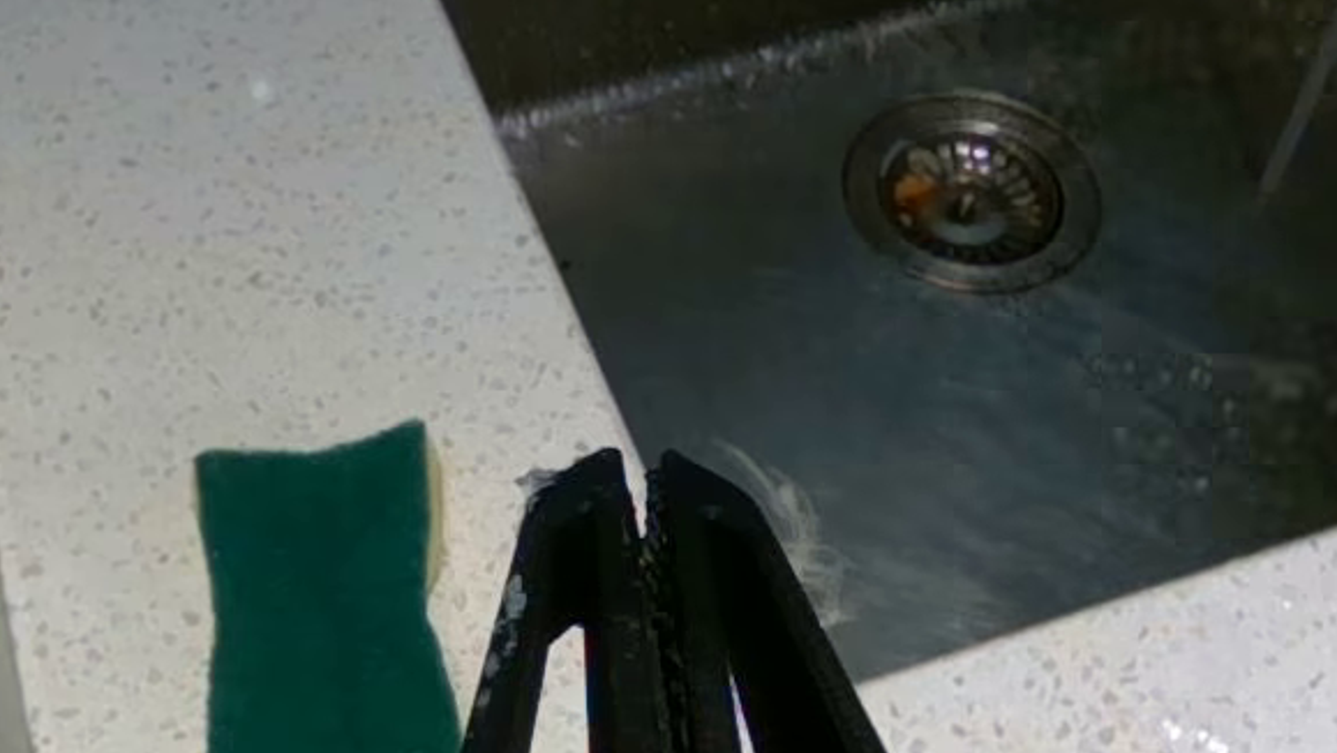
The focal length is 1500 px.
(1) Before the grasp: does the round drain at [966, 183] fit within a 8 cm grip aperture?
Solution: no
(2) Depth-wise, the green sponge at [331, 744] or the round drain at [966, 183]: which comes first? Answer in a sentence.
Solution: Between the green sponge at [331, 744] and the round drain at [966, 183], the lens is nearest to the green sponge.
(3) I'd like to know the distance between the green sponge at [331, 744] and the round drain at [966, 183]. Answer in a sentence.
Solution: The direct distance between the green sponge at [331, 744] and the round drain at [966, 183] works out to 51.0 cm.
